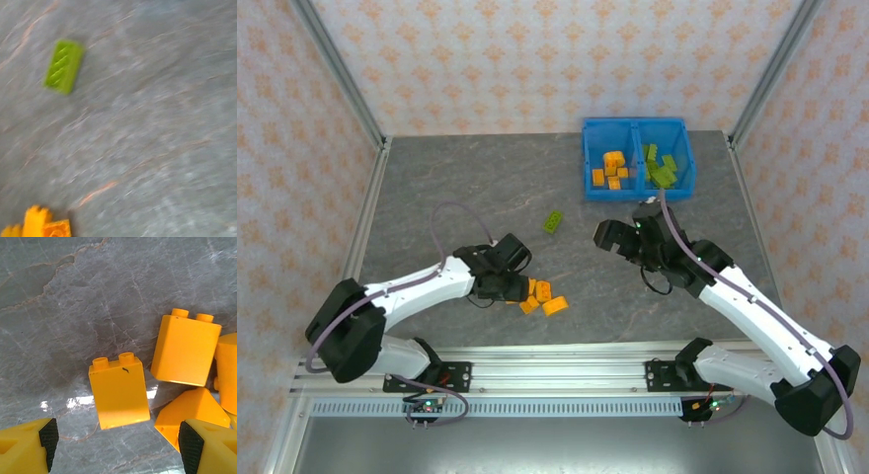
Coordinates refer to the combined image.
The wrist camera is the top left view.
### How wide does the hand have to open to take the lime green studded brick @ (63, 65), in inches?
About 1.5 inches

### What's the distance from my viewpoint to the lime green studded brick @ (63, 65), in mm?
About 352 millimetres

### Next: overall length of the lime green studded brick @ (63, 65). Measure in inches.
About 2.6 inches

